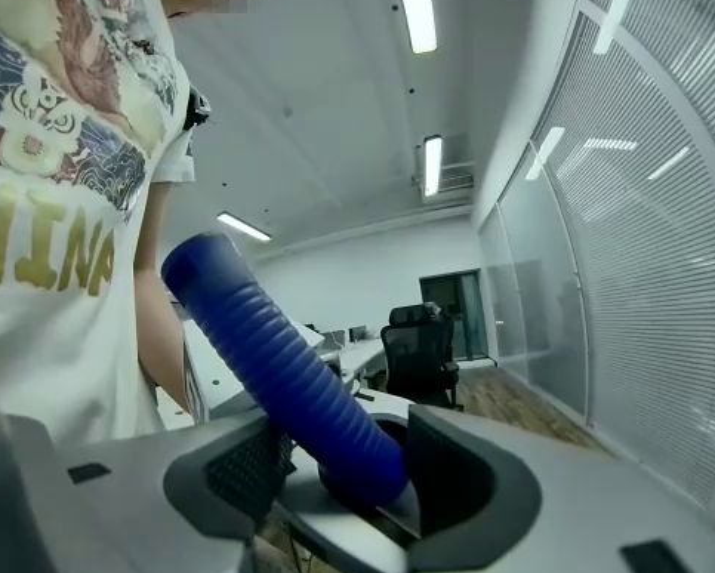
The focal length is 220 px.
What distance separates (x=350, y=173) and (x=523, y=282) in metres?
3.149

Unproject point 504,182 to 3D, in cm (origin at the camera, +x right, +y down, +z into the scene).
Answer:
(178.1, -126.3, 234.2)

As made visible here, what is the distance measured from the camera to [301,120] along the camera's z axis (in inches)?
97.56

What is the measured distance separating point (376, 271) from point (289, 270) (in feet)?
6.715

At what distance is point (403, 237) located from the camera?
454.2cm

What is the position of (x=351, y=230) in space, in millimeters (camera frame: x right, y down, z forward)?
(-116, -1164, 4547)

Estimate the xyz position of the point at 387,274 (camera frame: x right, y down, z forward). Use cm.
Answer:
(60.9, -24.4, 457.0)

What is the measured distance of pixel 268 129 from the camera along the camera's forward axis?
2.336 metres

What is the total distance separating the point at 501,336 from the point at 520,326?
0.891m

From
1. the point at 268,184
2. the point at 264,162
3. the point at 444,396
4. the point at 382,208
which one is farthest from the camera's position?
the point at 382,208

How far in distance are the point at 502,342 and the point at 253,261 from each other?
18.587ft

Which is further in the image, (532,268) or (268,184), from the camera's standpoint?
(268,184)

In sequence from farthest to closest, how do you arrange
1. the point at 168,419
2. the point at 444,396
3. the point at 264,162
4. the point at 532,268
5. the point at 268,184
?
1. the point at 268,184
2. the point at 264,162
3. the point at 532,268
4. the point at 444,396
5. the point at 168,419

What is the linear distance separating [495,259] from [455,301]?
138.2 centimetres

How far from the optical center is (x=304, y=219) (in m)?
4.844

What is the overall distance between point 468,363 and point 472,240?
8.001 ft

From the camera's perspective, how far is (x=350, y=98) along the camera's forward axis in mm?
2294

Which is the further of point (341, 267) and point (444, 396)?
point (341, 267)

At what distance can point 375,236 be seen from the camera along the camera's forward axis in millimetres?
4681

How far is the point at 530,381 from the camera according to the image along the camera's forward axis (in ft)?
7.552

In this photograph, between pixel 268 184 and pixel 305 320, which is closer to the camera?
pixel 268 184

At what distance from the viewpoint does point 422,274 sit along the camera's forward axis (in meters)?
4.415

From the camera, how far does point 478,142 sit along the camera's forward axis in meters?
2.729
